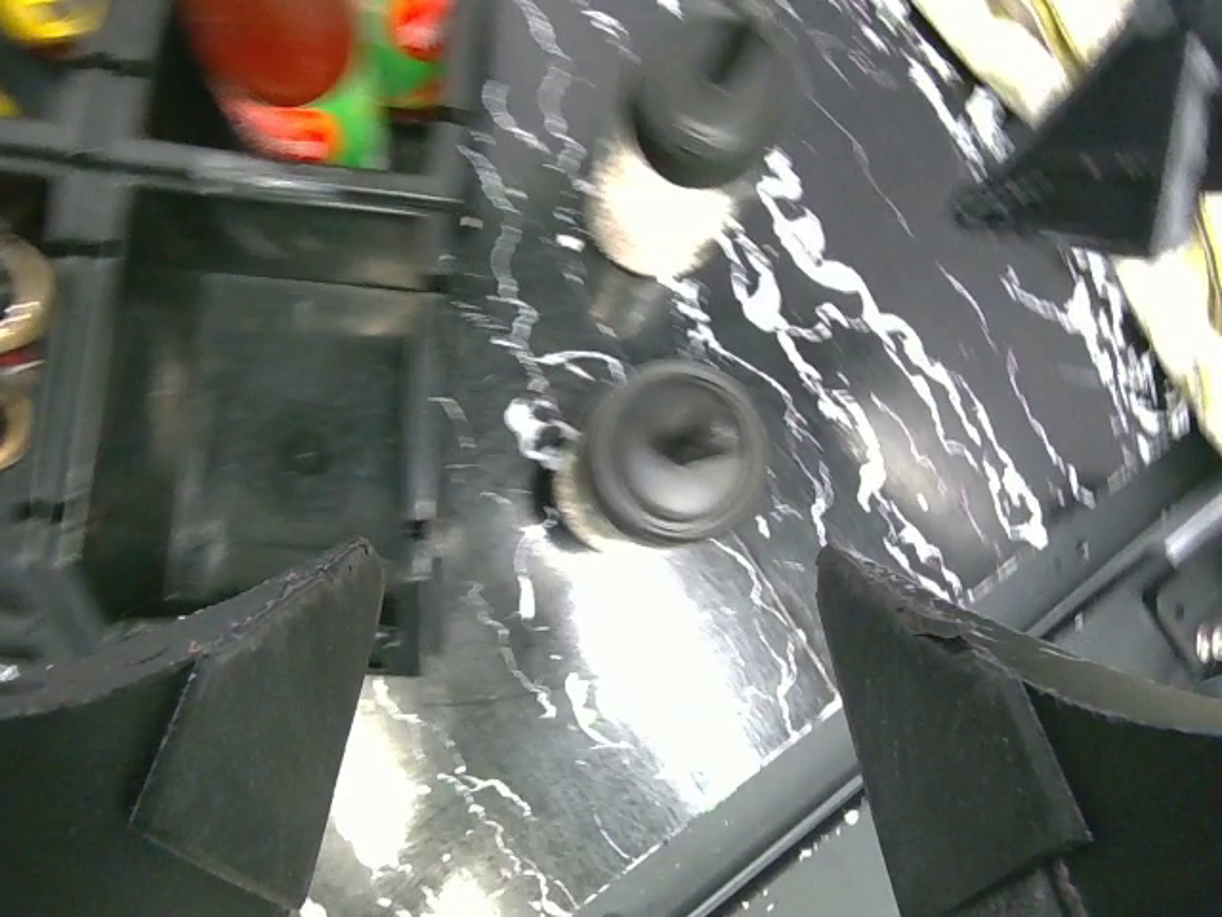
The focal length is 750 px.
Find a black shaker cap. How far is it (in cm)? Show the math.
Pixel: (711, 96)
Opposite edges: (664, 48), (766, 146)
Size in pixels = √((766 - 664)² + (146 - 48)²) = 141 px
Physical size ≈ 5.0 cm
Depth = focal length × physical size / size in pixels = 750 × 5.0 / 141 = 26.6 cm
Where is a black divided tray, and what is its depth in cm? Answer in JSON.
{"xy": [235, 392], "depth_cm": 32.3}
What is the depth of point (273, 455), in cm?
32.2
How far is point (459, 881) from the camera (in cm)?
31.4
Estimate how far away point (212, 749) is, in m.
0.085
